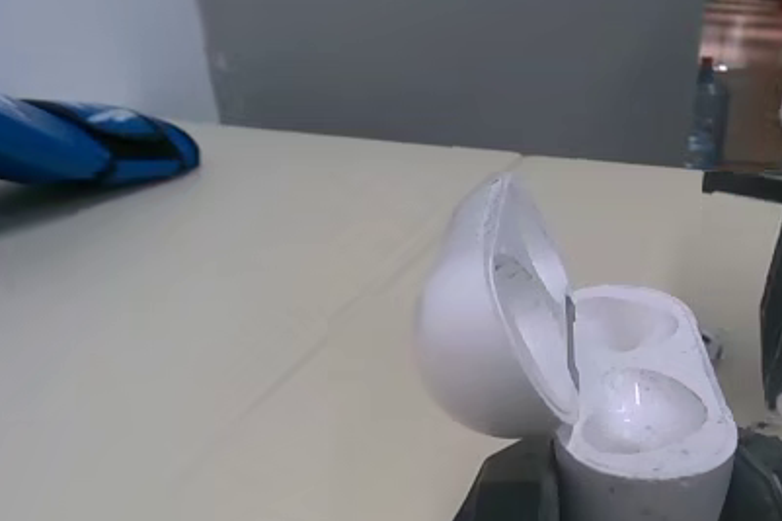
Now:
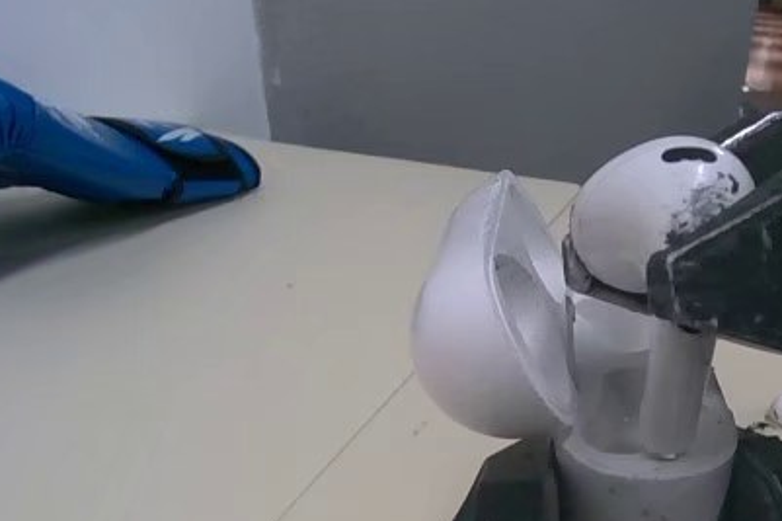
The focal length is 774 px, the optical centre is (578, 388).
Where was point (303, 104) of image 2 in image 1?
[249, 86]
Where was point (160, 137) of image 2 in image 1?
[91, 118]
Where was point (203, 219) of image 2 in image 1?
[142, 201]
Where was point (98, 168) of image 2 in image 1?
[25, 148]
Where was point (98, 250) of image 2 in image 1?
[29, 233]
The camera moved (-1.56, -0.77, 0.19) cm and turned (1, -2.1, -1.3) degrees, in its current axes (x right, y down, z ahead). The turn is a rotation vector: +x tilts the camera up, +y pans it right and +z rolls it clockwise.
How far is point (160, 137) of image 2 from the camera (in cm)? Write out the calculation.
In image 1: (91, 118)
Lens distortion: small
Corrected for the turn = (91, 118) rotated by (-1, 2.1, 1.3) degrees = (138, 128)
Parallax in x = 138 - 160 = -22 px
Pixels from centre = 138 - 578 = -440 px
Depth = (focal length · move right - pixels from centre · move ahead) / parallax = (774 · (-1.56) - (-440) · 0.19) / (-22) = (-1207.44 - (-83.6)) / (-22) = -1123.84 / (-22) = 51.1 cm
